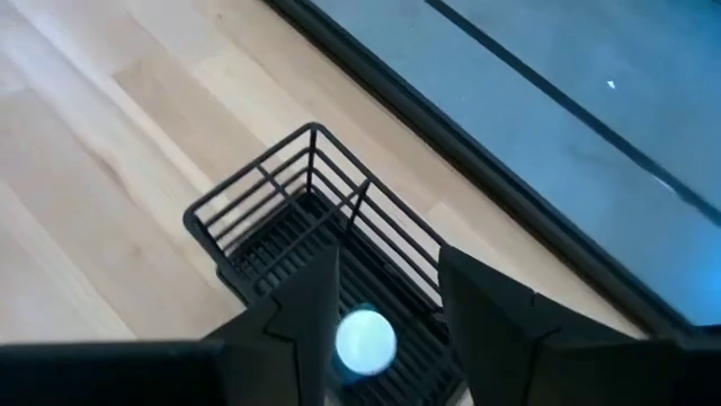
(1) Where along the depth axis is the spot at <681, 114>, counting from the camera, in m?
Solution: 1.399
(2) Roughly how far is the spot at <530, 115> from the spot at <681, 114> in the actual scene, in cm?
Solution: 66.8
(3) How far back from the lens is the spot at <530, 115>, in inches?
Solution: 49.6
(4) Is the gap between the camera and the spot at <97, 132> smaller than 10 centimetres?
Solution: No
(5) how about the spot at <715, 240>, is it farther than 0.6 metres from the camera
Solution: Yes
